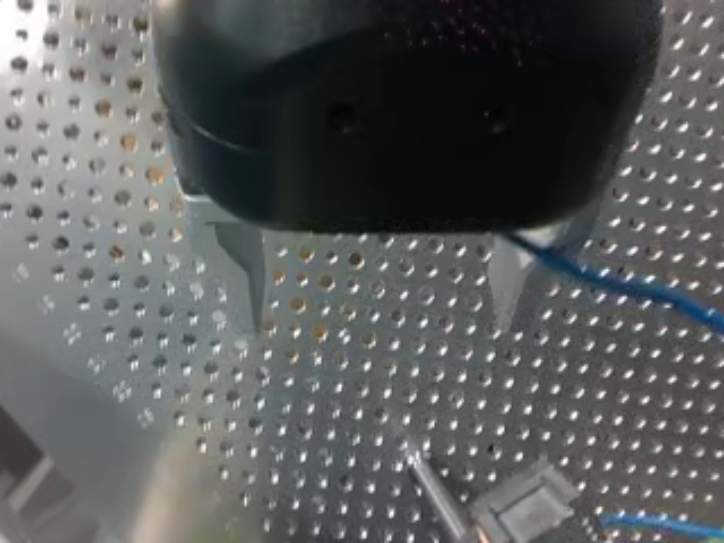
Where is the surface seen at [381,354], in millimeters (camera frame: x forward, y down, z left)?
(390, 47, -11)

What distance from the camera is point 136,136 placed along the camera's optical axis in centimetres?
35.3

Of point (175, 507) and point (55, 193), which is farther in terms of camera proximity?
point (175, 507)

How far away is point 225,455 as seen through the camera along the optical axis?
385 millimetres

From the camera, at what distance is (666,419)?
42.3cm

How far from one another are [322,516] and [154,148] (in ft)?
0.750

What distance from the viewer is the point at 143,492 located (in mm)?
380

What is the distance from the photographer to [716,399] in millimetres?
427

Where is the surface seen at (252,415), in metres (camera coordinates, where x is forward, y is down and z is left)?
(0.384, 0.081, 0.062)

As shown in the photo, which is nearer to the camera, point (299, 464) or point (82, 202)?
point (82, 202)

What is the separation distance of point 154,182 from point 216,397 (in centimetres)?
12.2

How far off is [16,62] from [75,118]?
3.9cm

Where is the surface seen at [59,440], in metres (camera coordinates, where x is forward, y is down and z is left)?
(0.368, 0.092, 0.166)

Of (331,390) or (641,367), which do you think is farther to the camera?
(641,367)

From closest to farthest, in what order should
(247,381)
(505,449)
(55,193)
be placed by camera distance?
(55,193), (247,381), (505,449)

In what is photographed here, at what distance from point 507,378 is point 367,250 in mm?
114

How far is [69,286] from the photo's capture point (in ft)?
1.172

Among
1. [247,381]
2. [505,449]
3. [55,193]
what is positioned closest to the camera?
[55,193]

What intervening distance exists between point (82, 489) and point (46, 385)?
0.063m

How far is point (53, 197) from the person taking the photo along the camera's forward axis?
0.351m

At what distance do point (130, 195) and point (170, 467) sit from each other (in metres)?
0.152

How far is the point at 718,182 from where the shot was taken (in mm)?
405

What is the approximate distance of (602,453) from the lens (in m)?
0.420
